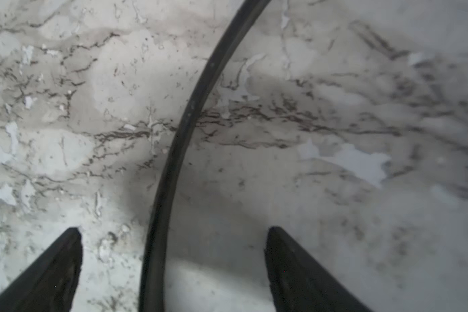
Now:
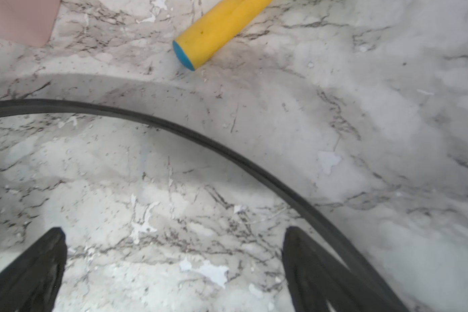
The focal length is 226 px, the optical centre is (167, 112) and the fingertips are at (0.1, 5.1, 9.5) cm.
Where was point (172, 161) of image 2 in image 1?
out of view
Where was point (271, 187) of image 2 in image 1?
out of view
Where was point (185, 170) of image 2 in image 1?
[313, 0]
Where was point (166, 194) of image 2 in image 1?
[277, 42]
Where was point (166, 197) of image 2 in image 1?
[276, 47]
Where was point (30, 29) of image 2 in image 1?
out of view
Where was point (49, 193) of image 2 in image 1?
[97, 52]
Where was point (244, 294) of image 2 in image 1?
[420, 200]
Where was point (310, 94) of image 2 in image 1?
out of view
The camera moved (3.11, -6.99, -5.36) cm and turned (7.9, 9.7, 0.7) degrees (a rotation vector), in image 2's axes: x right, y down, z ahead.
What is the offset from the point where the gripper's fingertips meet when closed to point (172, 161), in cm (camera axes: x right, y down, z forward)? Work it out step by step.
Match in image 1: out of view, so can't triangulate
Estimated depth: about 16.5 cm
Right of the camera: about 0.3 cm
Down from the camera: about 3.3 cm
From the fingertips = (right, down, depth) - fingertips = (0.3, 3.3, 16.5) - (0.1, 5.1, 9.5) = (0.2, -1.8, 7.0) cm
If I closed now, would that point be between the fingertips? no
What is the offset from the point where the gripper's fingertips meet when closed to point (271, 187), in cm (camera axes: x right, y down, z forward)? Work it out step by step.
Match in image 1: out of view, so can't triangulate
Estimated depth: about 15.7 cm
Right of the camera: about 7.2 cm
Down from the camera: about 4.9 cm
From the fingertips = (right, down, depth) - fingertips = (7.2, 4.9, 15.7) - (0.1, 5.1, 9.5) = (7.1, -0.2, 6.2) cm
If I closed now, would that point be between the fingertips? no
